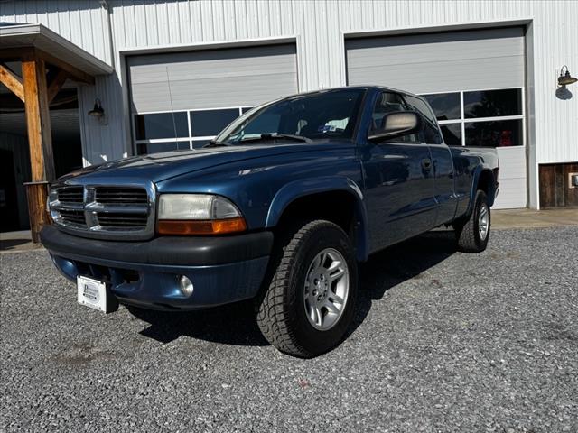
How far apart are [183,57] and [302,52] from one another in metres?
2.47

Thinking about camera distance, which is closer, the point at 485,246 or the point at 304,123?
the point at 304,123

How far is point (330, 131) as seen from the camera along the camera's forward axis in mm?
3215

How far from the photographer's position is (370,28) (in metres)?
8.77

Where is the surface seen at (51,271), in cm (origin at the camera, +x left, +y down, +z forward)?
(280, 66, 521)

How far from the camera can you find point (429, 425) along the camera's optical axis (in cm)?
190

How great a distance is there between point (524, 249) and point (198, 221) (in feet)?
15.0

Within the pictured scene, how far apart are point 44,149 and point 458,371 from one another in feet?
22.6

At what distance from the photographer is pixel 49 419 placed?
2.06 meters

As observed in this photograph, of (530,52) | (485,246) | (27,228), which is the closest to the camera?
(485,246)

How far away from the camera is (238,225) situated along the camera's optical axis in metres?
2.15

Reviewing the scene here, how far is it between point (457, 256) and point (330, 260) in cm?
286

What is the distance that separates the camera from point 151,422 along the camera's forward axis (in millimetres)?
2006

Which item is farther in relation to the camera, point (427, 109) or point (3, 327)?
point (427, 109)

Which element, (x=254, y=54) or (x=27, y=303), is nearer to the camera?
(x=27, y=303)

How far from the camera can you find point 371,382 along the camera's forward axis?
2279 millimetres

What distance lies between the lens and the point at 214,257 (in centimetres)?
207

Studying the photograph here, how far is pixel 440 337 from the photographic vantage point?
2.78m

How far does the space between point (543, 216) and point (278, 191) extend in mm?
7253

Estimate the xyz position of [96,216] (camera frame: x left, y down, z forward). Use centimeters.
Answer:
(107, 0, 246)

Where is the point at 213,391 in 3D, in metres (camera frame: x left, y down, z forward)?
(0.39, 0.90, 2.25)

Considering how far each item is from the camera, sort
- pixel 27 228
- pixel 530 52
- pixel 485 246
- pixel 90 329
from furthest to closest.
pixel 27 228
pixel 530 52
pixel 485 246
pixel 90 329

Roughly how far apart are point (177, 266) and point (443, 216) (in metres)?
2.86
